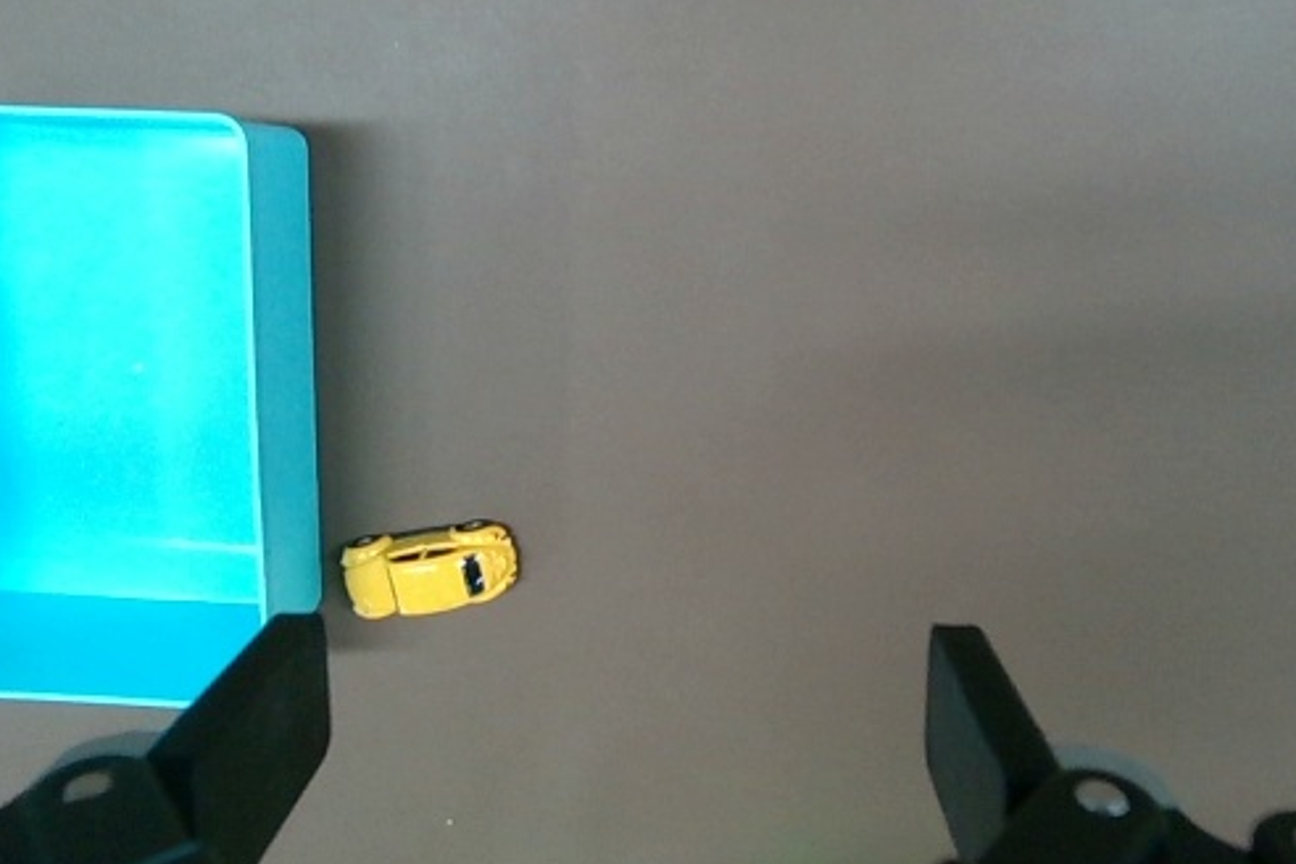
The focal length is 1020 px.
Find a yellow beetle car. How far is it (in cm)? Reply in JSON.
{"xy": [430, 572], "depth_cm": 60.5}
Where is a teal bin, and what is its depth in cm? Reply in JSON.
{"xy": [285, 367], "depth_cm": 56.3}
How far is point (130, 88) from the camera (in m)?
0.590
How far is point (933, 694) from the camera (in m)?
0.146
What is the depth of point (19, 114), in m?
0.530
